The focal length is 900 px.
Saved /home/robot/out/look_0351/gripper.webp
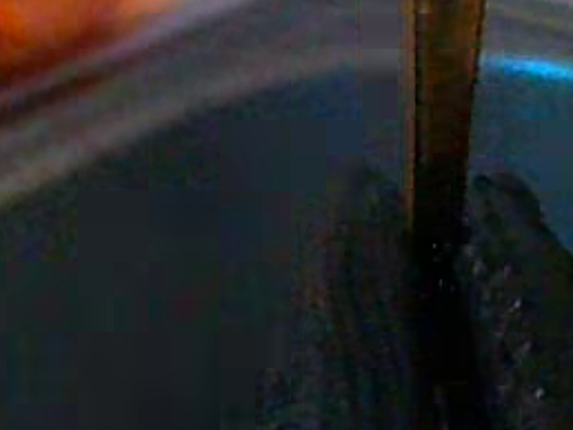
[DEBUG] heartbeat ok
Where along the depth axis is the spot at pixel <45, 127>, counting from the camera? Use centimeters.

Looks like 26.8 cm.

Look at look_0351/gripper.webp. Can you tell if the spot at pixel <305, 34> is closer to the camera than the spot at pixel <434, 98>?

No.

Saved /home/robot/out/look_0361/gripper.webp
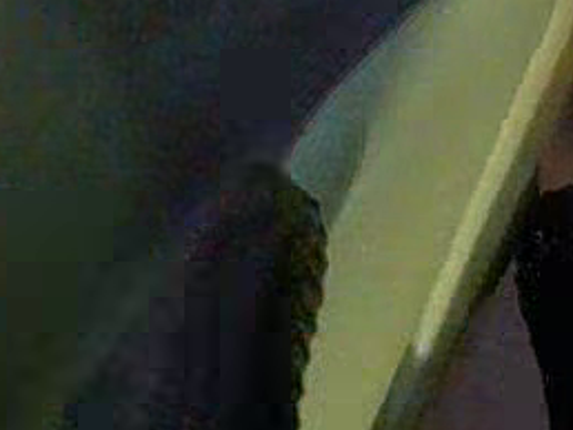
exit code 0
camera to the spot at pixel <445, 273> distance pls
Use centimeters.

I'd say 8.7 cm.

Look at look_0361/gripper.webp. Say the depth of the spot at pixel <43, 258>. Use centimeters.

The spot at pixel <43, 258> sits about 25.4 cm away.

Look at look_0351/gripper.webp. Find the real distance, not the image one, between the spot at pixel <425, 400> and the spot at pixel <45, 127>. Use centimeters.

22.0 cm

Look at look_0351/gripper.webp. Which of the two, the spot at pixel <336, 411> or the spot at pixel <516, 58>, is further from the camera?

Farther: the spot at pixel <516, 58>

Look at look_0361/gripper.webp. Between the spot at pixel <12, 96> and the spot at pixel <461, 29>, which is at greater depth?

The spot at pixel <12, 96>, I'd say.

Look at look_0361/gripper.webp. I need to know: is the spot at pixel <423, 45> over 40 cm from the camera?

No.

